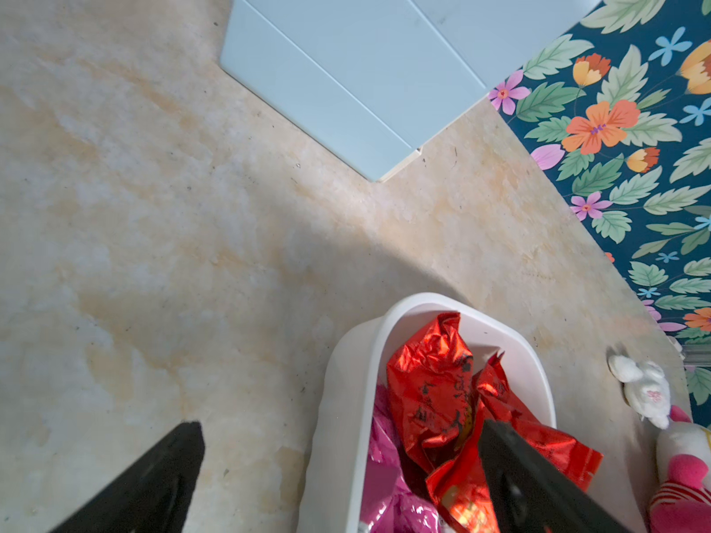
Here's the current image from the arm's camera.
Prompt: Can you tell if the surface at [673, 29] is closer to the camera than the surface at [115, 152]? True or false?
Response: false

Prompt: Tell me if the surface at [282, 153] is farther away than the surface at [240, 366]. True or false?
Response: true

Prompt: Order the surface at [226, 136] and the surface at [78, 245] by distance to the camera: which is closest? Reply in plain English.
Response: The surface at [226, 136] and the surface at [78, 245] differ in depth, and the closer of them is the surface at [78, 245].

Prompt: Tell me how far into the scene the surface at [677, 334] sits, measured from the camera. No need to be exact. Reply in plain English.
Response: Along the camera's viewing axis, the surface at [677, 334] is 25 inches out.

